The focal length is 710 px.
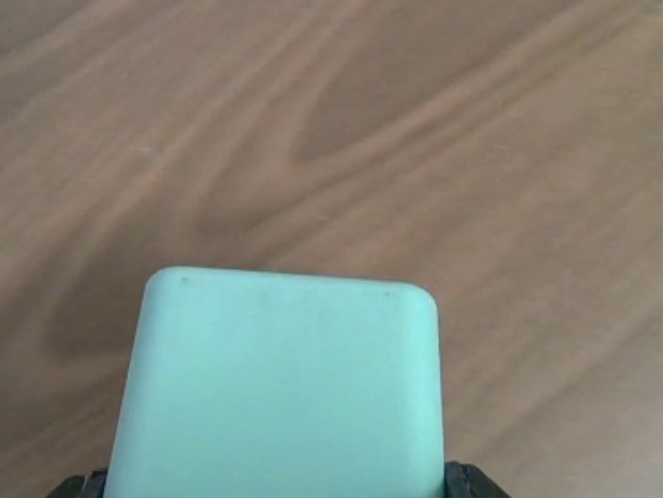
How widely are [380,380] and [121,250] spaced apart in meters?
0.064

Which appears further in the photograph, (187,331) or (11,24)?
(11,24)

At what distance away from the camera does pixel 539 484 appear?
0.417 feet

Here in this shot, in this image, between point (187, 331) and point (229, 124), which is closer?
point (187, 331)

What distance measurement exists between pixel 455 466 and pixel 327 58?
0.083 m

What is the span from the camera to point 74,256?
129 mm

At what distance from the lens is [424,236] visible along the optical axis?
134 millimetres

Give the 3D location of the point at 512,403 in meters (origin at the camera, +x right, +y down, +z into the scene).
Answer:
(0.032, 0.028, 0.130)

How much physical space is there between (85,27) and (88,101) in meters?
0.016

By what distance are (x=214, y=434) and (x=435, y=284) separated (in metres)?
0.062

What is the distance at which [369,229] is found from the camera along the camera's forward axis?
134 millimetres

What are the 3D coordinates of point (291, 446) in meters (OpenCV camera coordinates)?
(-0.005, 0.023, 0.082)

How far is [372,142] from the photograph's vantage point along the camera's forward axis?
0.137m

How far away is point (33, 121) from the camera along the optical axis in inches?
5.24

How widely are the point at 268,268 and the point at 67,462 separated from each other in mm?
50

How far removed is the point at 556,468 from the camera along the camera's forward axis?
128mm

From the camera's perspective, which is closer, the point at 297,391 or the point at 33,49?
the point at 297,391

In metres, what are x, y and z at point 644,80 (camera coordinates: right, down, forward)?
(0.061, -0.033, 0.144)

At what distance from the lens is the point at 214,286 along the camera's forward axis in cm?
9.4

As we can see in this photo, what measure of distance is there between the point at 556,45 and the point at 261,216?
68 mm

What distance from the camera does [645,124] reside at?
14.2 centimetres
